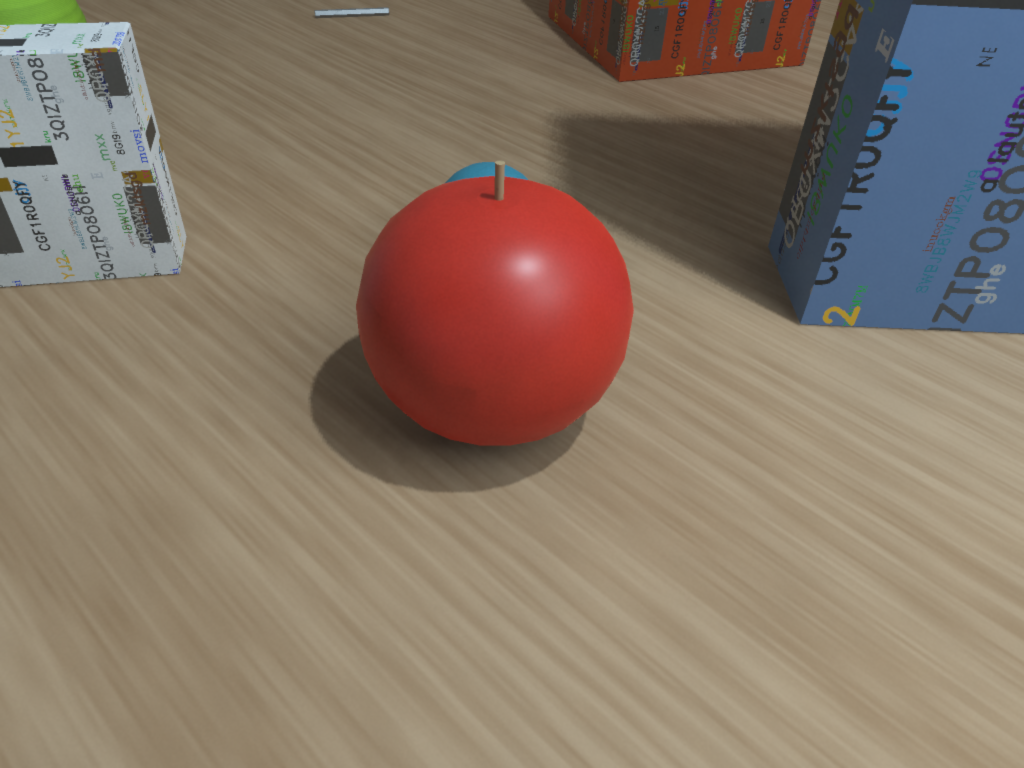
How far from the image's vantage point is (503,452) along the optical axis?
0.246 metres

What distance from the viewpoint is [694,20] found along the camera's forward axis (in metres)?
0.464

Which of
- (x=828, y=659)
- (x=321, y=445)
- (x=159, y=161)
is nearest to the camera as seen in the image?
(x=828, y=659)

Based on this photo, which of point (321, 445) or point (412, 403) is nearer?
point (412, 403)

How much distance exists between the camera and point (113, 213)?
0.946 feet

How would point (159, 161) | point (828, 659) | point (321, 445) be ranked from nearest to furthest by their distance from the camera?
1. point (828, 659)
2. point (321, 445)
3. point (159, 161)

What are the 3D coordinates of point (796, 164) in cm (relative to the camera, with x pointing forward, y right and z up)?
(31.2, 11.0, 8.5)

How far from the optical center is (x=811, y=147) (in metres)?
0.297

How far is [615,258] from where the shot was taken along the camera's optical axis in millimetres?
220

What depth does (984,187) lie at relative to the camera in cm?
26.3

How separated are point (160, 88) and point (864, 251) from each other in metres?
0.373

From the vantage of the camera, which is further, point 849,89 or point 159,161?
point 159,161

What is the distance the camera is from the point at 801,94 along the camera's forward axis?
18.58 inches

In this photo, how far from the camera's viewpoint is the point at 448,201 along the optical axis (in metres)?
0.214

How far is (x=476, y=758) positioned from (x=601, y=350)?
103 millimetres

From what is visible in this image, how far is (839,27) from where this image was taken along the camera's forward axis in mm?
276

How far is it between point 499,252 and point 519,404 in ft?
0.129

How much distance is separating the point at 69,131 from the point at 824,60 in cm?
26.1

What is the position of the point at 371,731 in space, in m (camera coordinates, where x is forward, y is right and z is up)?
(0.180, -0.032, -0.078)

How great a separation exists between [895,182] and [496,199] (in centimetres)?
13.9

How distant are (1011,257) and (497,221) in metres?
0.192

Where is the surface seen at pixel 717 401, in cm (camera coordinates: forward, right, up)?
(26.8, 6.8, -0.6)
